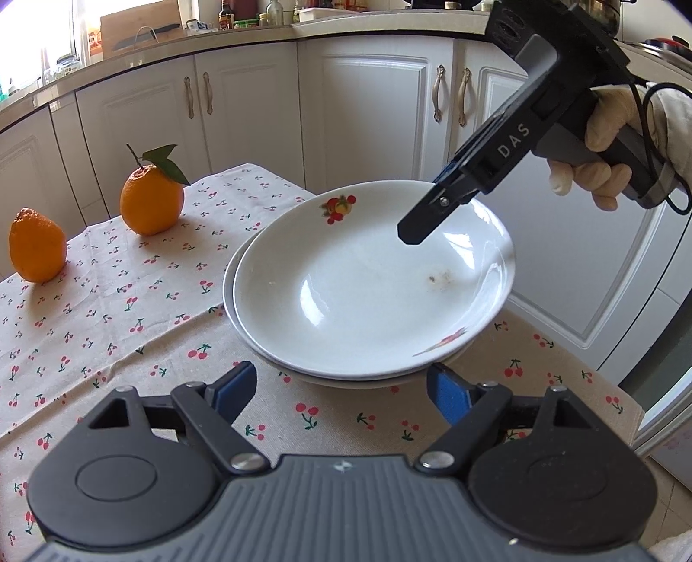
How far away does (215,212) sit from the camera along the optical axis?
0.370m

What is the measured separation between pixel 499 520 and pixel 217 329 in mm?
224

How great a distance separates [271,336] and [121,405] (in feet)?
0.314

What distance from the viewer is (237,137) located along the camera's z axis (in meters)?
0.981

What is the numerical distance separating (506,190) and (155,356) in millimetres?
737

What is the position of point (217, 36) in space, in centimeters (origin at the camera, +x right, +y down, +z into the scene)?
(-37.6, -76.3, 68.7)

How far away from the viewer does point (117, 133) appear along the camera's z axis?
0.698 meters

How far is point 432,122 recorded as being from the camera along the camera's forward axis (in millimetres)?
696

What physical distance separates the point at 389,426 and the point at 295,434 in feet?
0.176

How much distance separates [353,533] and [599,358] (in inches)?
34.27

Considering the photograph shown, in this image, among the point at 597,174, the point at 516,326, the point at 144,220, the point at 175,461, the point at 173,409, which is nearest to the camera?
the point at 175,461

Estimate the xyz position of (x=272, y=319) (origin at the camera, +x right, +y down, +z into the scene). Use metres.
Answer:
(-0.039, 0.016, 0.178)

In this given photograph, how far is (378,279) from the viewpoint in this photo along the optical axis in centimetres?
19.9

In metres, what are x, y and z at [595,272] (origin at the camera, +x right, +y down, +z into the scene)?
(0.562, -0.041, 0.553)

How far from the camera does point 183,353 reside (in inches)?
8.25

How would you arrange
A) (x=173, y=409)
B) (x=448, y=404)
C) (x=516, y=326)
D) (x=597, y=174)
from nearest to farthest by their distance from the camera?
(x=173, y=409)
(x=448, y=404)
(x=597, y=174)
(x=516, y=326)

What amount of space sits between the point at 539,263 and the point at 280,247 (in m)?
0.682

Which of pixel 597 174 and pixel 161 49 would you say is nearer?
pixel 597 174

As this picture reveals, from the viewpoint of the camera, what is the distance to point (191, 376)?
0.195 meters

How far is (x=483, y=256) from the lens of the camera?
171mm

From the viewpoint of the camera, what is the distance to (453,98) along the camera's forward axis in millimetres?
616

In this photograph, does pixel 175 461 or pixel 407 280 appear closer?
pixel 175 461

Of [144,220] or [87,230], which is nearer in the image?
[144,220]
